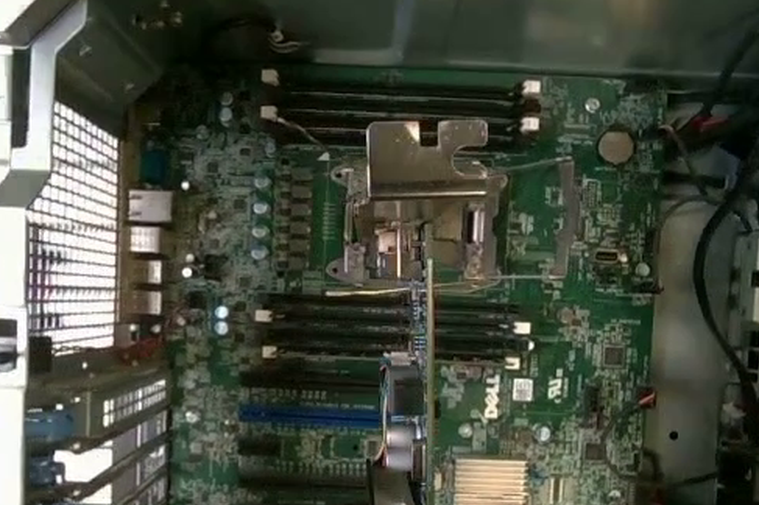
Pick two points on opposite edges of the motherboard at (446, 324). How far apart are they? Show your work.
Physical size ≈ 28.5 cm
Edges: (168, 319), (651, 328)
Size in the image = √((651 − 168)² + (328 − 319)²) = 483 px
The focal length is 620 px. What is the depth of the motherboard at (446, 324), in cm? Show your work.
Distance = focal length × physical size / size in the image = 620 × 28.5 / 483 = 36.6 cm
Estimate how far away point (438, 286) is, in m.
0.353
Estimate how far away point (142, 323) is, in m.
0.350
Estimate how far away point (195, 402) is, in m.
0.371
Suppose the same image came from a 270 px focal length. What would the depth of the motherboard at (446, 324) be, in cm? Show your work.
Distance = focal length × physical size / size in the image = 270 × 28.5 / 483 = 15.9 cm
